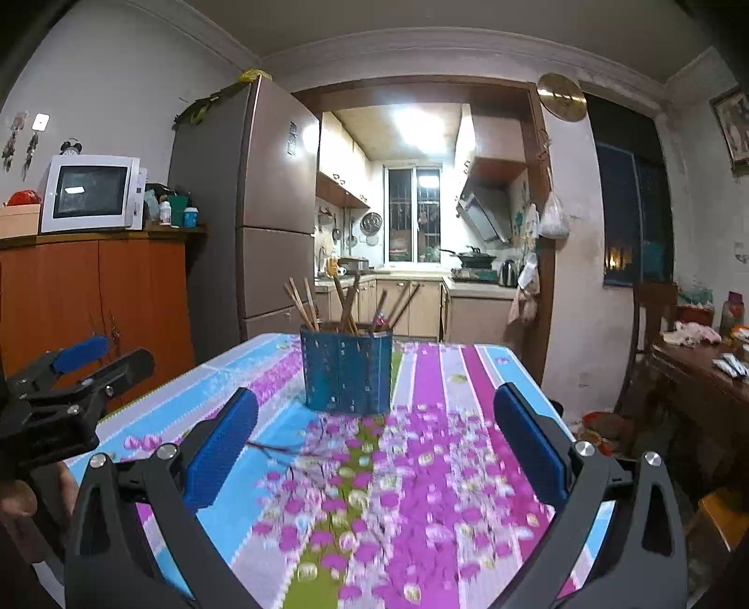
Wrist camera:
**The camera is staying still. Which way should the tall fridge at (245, 163) move so it's centred from side to side in the photo?
(A) right
(B) left**
A

**Up or down: where is the metal holder at (347, 368) in the image relative to the tall fridge at (245, 163)?
(A) down
(B) up**
A

**In this wrist-camera image, is the tall fridge at (245, 163) farther from the camera than the metal holder at (347, 368) or closer to it?
(A) farther
(B) closer**
A

**Is the metal holder at (347, 368) slimmer than 7cm?
(A) No
(B) Yes**
A

